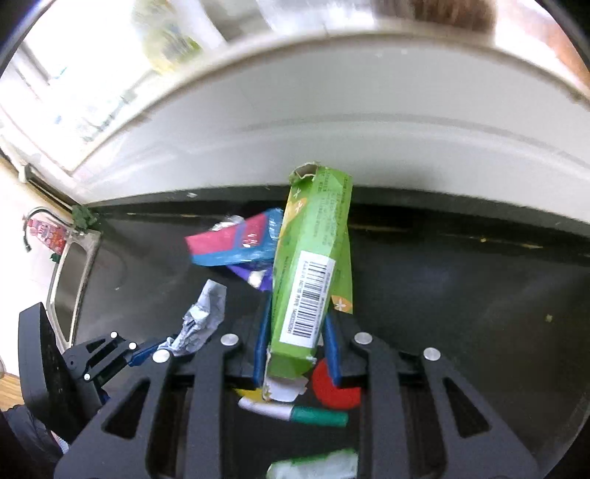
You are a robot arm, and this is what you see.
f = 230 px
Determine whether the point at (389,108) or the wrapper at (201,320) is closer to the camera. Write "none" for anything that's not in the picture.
The point at (389,108)
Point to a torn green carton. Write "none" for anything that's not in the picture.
(313,265)
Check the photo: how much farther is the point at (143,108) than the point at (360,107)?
Approximately 26 millimetres
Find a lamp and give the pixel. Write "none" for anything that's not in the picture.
none
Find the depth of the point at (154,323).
Approximately 246 millimetres
